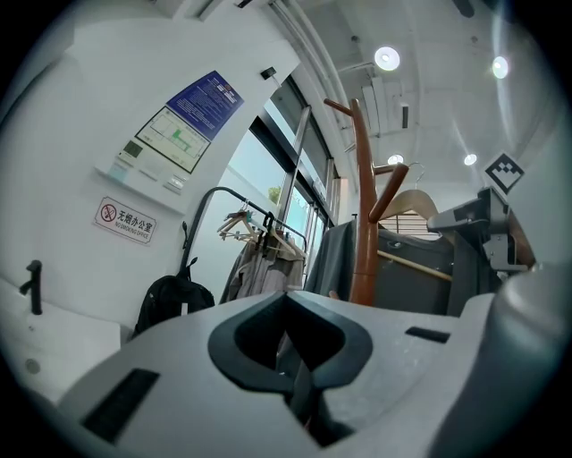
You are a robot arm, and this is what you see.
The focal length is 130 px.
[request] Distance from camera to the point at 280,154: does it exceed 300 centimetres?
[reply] no
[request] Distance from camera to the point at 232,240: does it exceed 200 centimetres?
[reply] no
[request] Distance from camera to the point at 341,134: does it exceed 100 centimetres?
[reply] yes
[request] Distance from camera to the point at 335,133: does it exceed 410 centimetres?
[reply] no
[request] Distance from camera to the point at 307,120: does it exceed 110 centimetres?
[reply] yes
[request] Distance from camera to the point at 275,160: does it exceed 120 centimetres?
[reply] yes
